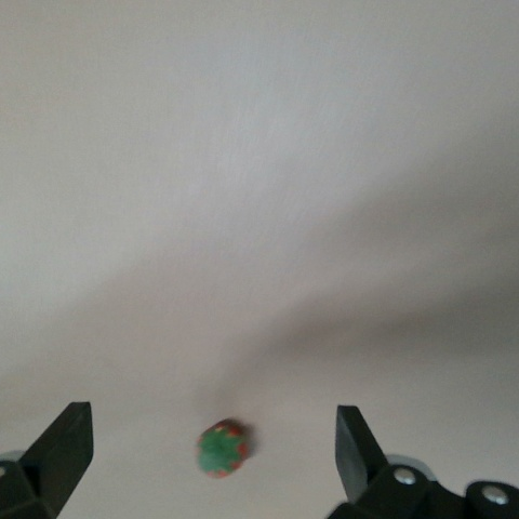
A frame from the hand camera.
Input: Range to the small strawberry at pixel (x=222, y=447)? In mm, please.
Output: Looks like 267 millimetres.
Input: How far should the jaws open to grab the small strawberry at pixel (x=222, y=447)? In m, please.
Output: Probably around 0.040 metres.
